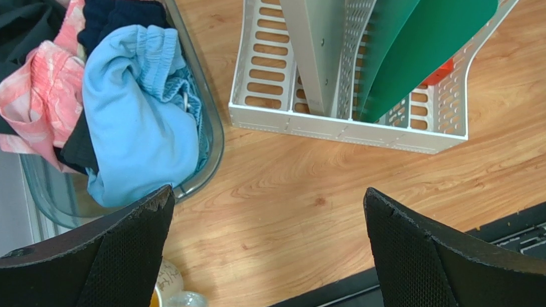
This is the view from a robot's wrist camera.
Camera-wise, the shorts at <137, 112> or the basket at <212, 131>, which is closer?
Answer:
the shorts
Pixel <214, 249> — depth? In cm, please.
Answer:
Somewhere near 47 centimeters.
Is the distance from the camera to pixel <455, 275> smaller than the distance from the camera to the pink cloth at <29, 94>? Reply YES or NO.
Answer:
YES
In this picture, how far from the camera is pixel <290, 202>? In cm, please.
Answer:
49 centimeters.
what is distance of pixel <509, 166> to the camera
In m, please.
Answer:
Somewhere near 0.53 meters.
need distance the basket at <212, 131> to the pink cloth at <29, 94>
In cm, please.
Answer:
Around 22 centimeters.
